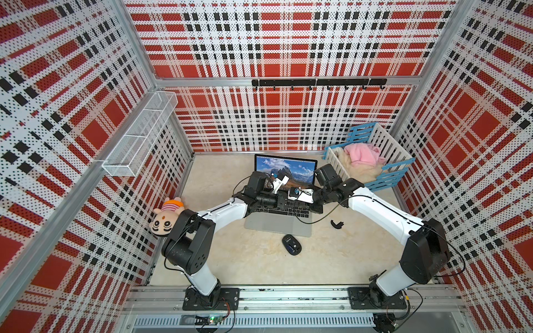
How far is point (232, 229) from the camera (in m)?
0.929
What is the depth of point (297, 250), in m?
0.838
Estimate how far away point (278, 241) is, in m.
0.891
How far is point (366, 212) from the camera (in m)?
0.553
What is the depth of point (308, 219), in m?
0.959
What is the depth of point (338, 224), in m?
0.941
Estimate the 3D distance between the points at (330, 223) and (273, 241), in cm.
27.9
